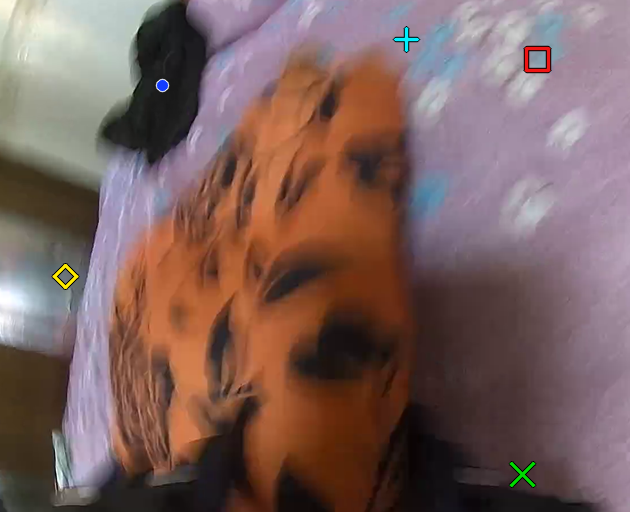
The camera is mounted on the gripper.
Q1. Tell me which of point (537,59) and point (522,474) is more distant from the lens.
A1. point (537,59)

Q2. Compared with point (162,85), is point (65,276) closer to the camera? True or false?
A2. false

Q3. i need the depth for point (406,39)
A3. 0.206 m

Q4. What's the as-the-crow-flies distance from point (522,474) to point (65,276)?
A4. 1.203 m

